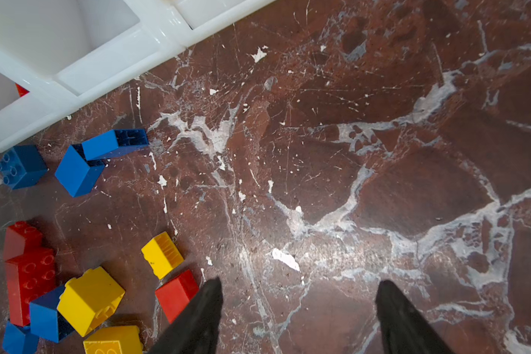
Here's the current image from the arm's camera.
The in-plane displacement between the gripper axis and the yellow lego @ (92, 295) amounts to 19.3 centimetres to the left and 14.3 centimetres down.
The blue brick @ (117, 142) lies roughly 20.6 centimetres from the fingertips.
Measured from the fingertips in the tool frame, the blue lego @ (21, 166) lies 28.1 centimetres to the left, 5.0 centimetres down and 16.8 centimetres forward.
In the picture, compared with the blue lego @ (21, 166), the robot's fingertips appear lower.
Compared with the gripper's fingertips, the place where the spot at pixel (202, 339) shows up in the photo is lower.
